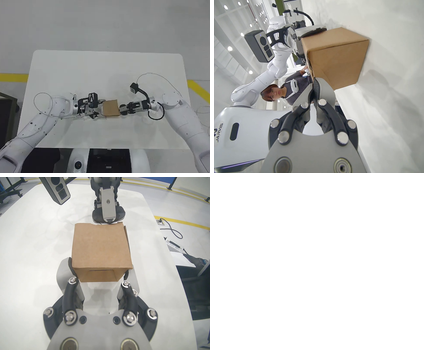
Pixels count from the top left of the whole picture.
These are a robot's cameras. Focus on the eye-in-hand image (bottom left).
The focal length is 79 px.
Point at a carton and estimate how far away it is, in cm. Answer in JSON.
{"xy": [100, 249], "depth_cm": 11.3}
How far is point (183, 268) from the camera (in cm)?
46.6
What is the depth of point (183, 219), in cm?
133.6
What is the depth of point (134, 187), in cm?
187.7
